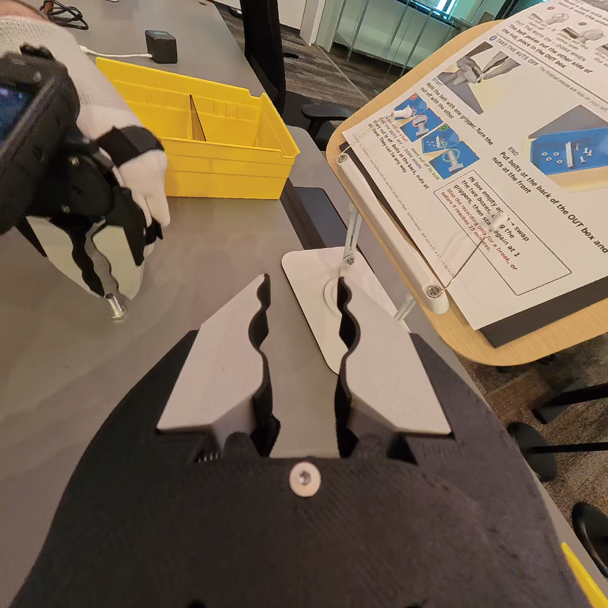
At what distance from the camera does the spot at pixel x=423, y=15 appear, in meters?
4.233 m.
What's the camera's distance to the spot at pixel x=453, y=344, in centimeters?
21.9 cm.
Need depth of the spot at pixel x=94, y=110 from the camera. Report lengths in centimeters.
19.4 cm.
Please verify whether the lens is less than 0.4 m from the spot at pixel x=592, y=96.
Yes.
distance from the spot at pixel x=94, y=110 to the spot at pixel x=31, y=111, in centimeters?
7.2 cm.
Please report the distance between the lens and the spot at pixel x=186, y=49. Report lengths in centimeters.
88.3 cm.
